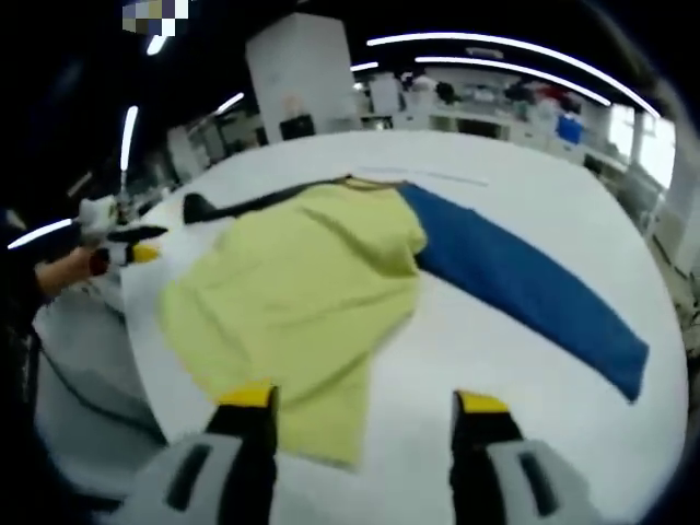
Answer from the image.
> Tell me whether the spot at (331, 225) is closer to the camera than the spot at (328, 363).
No
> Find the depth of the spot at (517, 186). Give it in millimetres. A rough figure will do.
Around 355 millimetres
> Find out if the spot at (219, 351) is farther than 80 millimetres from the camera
Yes
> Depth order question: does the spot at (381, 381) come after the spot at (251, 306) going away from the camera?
No
